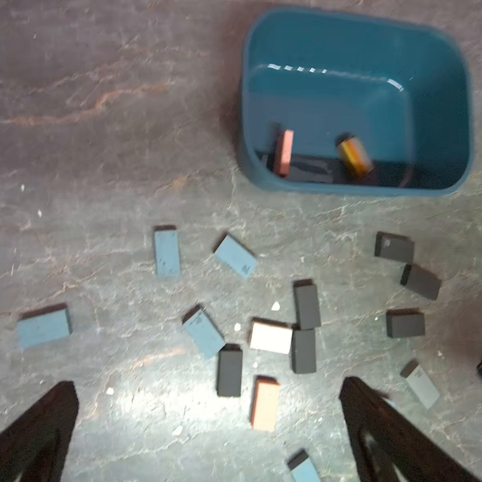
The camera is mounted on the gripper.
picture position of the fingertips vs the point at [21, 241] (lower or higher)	lower
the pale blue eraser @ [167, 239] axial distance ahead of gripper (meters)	0.189
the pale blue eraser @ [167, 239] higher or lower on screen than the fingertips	higher
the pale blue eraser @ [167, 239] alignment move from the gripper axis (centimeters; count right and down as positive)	[-4.2, 4.0]
